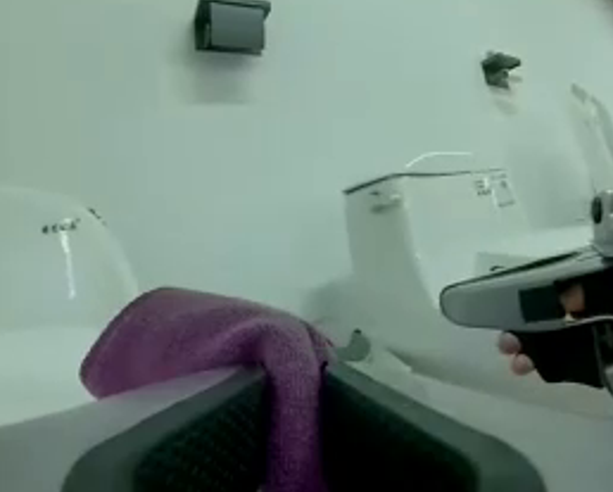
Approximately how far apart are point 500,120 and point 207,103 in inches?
41.05

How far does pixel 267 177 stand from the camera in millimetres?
842

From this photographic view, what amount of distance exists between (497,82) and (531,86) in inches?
9.50

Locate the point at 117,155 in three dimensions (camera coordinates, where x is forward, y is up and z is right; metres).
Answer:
(0.709, 0.190, -0.415)

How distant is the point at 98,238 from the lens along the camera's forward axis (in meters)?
0.405

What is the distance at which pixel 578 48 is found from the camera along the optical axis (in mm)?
1546

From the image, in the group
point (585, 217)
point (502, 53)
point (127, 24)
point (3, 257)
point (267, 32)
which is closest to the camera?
point (3, 257)

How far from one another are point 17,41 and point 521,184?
161.1 centimetres

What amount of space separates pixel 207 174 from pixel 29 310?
50.8 centimetres

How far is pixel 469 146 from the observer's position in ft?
3.633

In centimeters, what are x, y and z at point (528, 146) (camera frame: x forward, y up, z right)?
(124.4, 36.7, 87.4)

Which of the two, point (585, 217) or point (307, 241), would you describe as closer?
point (307, 241)

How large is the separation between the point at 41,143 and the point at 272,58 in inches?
23.63

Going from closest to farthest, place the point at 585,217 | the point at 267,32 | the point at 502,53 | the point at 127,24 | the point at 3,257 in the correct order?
the point at 3,257 → the point at 127,24 → the point at 267,32 → the point at 502,53 → the point at 585,217

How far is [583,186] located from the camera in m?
1.395

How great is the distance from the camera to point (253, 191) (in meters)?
0.829

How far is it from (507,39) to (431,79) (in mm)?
589

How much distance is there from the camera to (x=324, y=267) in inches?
35.15

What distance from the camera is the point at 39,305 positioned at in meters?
0.357

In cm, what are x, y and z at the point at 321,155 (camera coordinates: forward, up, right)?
(89.9, 23.2, 4.1)

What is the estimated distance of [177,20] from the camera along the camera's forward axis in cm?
75.3

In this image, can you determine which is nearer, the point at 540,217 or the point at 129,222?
the point at 129,222

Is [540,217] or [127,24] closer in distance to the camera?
[127,24]
